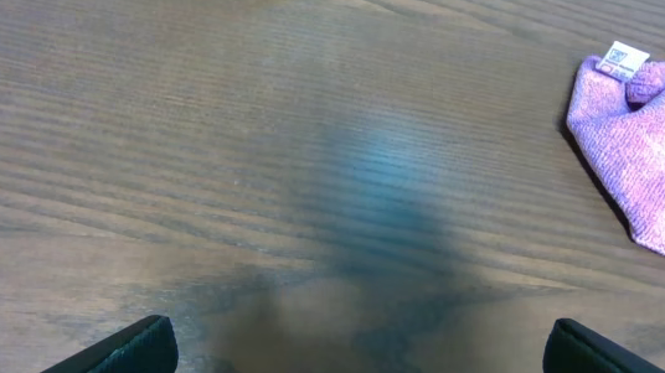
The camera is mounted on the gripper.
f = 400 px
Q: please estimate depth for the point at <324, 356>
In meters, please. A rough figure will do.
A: 0.17
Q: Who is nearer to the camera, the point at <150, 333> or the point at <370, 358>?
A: point at <150, 333>
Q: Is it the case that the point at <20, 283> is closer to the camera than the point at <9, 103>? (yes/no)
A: Yes.
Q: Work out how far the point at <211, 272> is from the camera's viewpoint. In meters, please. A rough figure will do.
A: 0.18
